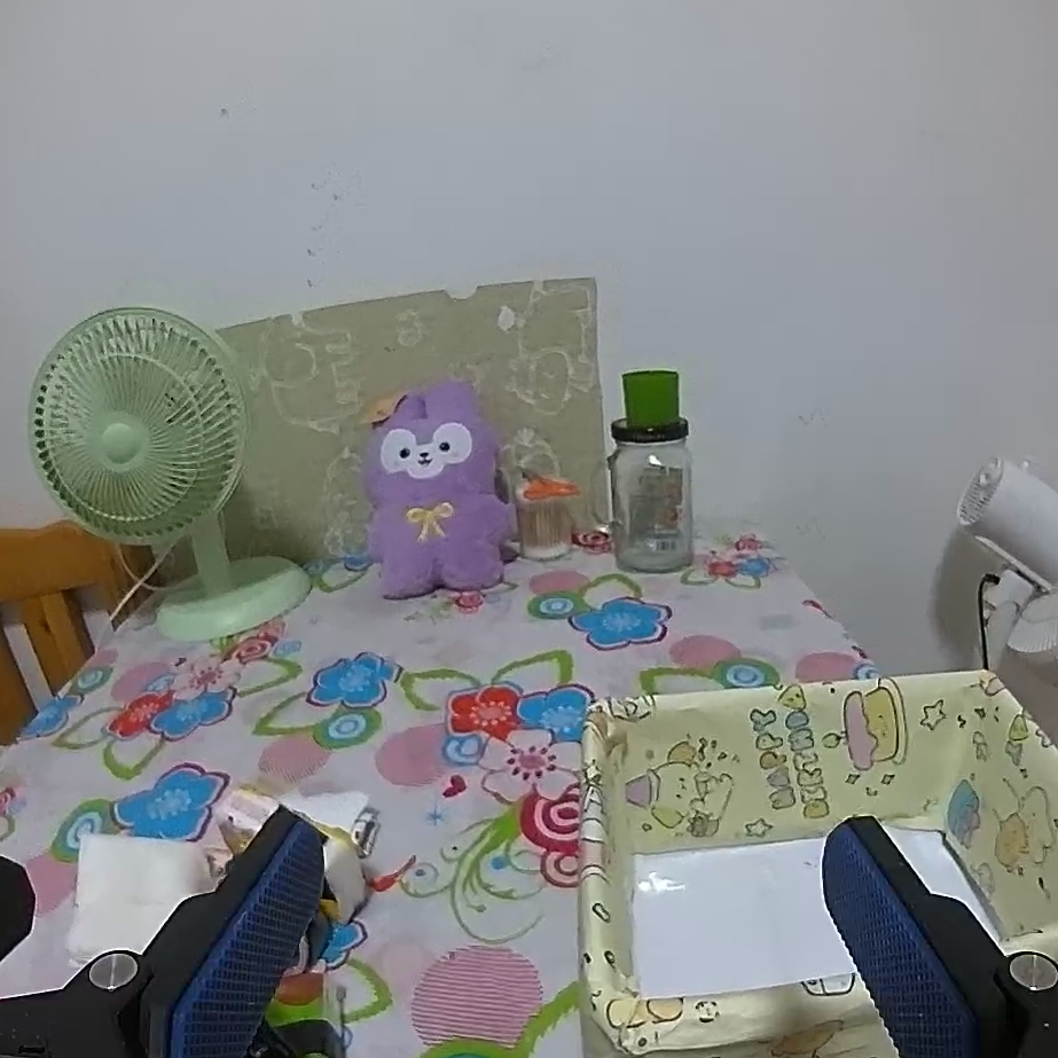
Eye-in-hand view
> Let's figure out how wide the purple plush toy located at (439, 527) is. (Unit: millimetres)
125mm
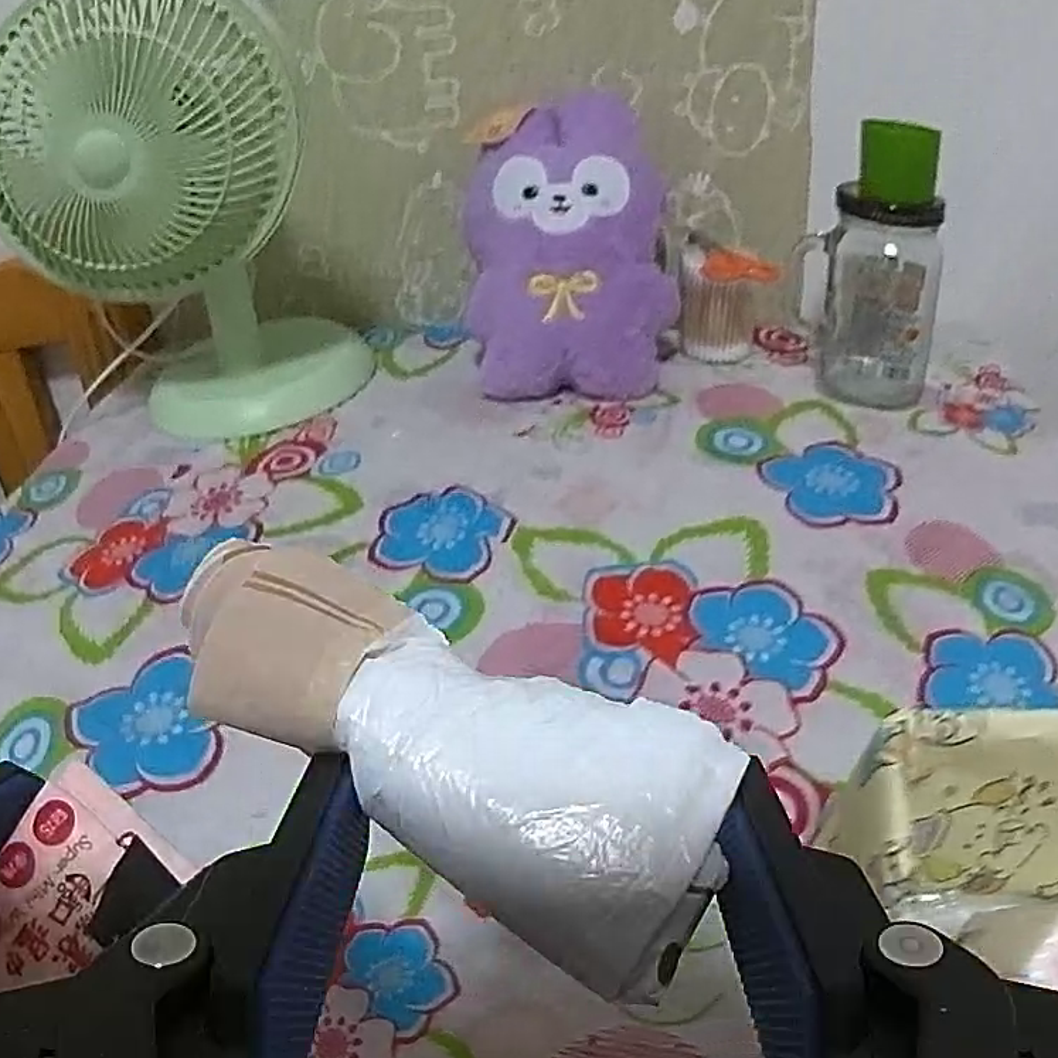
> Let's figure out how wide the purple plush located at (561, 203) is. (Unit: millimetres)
125mm
